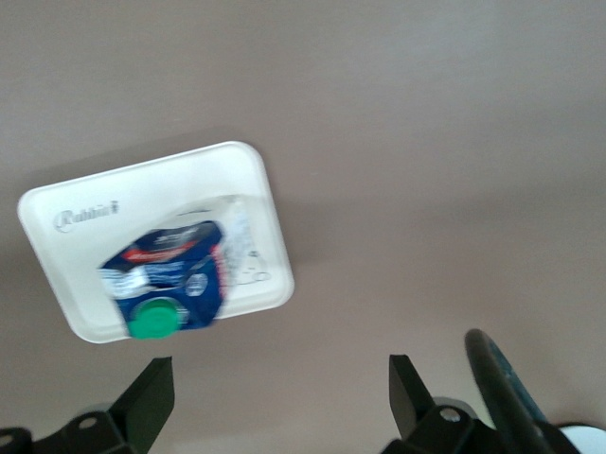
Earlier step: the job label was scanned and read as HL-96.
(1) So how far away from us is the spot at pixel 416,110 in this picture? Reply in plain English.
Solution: Looks like 42.0 centimetres.
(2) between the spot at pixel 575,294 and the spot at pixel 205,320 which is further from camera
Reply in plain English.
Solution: The spot at pixel 575,294 is the more distant one.
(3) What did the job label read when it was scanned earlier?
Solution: The job label read HL-96.
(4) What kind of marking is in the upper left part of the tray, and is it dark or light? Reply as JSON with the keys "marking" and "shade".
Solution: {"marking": "printed lettering with a circle around the first letter", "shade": "dark"}
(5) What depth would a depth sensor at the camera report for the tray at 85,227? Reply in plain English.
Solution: Close to 45.0 centimetres.
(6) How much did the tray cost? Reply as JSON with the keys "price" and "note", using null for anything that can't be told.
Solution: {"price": null, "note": "The price can't be told from the photo."}
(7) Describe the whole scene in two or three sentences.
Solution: A white rectangular tray with rounded corners sits on a plain greyish-brown surface, holding a mostly blue package with a green cap. Dark gripper parts reach in from the bottom edge of the view, and the rest of the surface is largely empty.
